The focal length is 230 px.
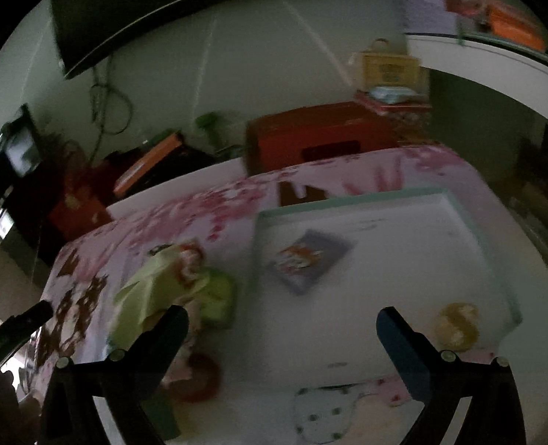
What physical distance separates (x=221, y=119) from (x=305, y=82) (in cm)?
30.7

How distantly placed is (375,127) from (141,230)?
0.598 m

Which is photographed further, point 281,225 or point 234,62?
point 234,62

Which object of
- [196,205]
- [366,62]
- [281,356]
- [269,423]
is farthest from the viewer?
[366,62]

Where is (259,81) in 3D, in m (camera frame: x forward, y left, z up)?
(0.631, 0.049, 0.456)

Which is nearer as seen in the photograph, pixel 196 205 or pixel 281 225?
pixel 281 225

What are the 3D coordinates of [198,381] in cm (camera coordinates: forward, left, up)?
(18.9, 8.3, -16.8)

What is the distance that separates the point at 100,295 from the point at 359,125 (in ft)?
2.206

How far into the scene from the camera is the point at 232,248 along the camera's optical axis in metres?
0.331

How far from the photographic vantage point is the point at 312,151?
52.1 centimetres

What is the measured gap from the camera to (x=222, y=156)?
2.112ft

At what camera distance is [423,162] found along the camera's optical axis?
377 millimetres

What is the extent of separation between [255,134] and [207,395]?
55.9cm

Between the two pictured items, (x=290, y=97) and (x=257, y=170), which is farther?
(x=290, y=97)

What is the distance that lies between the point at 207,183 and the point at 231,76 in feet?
1.299

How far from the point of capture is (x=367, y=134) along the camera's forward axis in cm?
50.5

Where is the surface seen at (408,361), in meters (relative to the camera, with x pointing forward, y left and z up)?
(0.063, -0.052, -0.052)

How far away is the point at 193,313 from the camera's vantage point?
19.2cm

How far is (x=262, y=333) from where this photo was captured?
0.724 ft

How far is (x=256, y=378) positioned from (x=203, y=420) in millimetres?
76

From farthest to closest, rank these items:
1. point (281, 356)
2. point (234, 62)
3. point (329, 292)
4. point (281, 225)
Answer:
point (234, 62)
point (281, 225)
point (329, 292)
point (281, 356)

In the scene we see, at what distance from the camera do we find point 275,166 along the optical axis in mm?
533

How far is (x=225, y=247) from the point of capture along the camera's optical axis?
0.334 m
